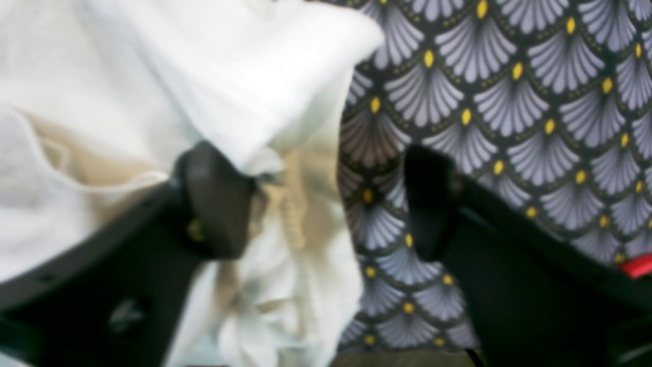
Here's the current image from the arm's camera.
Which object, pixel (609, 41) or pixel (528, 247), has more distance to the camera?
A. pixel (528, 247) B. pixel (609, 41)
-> B.
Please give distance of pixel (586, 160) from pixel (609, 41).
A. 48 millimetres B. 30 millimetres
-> A.
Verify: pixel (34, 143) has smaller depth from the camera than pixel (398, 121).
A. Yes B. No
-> A.
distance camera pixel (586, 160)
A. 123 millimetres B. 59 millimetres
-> A.
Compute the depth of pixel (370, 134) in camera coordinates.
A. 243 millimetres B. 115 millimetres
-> B.
